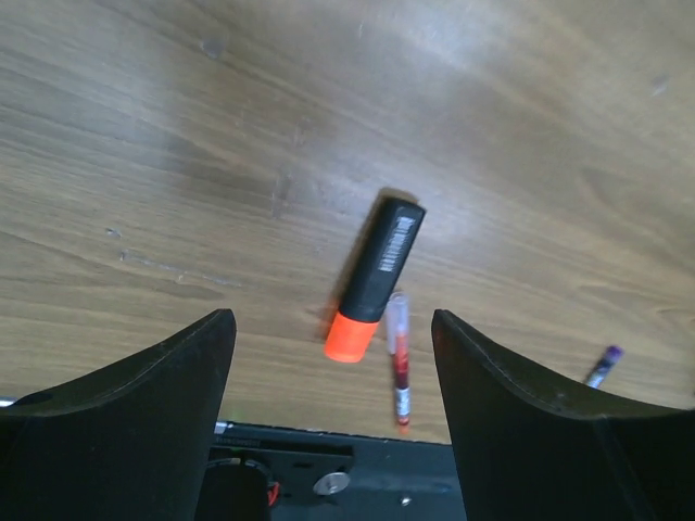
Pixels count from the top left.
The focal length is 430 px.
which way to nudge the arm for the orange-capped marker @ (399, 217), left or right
Right.
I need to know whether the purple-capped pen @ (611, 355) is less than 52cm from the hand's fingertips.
Yes.
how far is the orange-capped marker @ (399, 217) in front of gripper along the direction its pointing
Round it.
~8cm.
